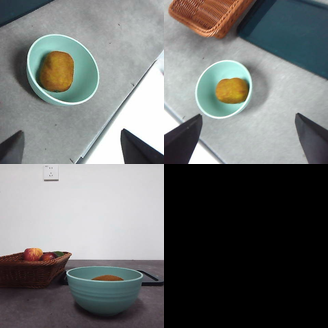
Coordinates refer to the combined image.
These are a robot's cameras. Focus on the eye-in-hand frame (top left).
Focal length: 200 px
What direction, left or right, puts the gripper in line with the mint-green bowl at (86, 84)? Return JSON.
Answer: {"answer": "right"}
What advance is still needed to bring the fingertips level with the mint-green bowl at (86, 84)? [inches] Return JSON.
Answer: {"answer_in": 8.6}
